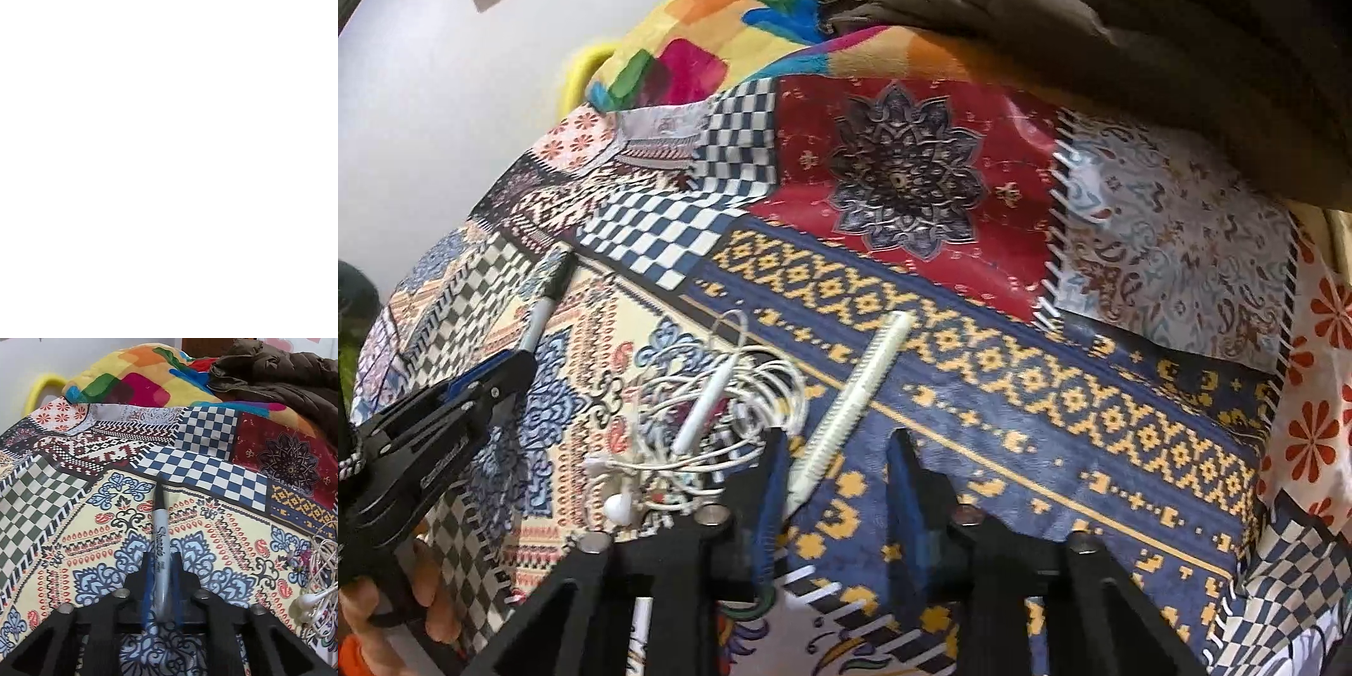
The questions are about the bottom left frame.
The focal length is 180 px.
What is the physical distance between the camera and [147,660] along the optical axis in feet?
0.27

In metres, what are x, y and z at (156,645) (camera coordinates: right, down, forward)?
(-0.007, 0.085, 0.089)

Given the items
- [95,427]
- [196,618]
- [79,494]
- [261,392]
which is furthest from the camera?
[95,427]

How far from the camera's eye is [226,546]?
5.38 inches

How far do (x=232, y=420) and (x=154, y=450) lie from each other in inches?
5.62

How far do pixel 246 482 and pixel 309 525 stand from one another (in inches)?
3.40

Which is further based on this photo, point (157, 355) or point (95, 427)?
point (157, 355)

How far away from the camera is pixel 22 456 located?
0.22 meters

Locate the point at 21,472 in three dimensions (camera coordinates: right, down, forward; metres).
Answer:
(-0.177, -0.044, 0.166)

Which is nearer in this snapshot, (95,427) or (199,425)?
(199,425)

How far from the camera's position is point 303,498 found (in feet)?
0.57

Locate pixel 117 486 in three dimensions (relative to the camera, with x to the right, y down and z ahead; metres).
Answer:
(-0.051, -0.020, 0.179)

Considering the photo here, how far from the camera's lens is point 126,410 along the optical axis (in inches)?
13.87

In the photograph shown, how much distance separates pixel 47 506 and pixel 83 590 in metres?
0.10

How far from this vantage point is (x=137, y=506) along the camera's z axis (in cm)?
16.3

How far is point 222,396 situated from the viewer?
359 mm

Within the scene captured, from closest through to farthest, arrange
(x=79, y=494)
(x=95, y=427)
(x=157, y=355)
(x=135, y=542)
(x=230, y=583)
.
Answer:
1. (x=230, y=583)
2. (x=135, y=542)
3. (x=79, y=494)
4. (x=95, y=427)
5. (x=157, y=355)

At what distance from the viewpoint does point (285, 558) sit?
129mm

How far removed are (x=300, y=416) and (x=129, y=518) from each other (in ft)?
1.00

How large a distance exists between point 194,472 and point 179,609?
0.484ft

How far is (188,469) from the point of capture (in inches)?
7.72

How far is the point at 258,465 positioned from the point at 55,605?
0.32 metres

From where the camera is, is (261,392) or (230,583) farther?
(261,392)
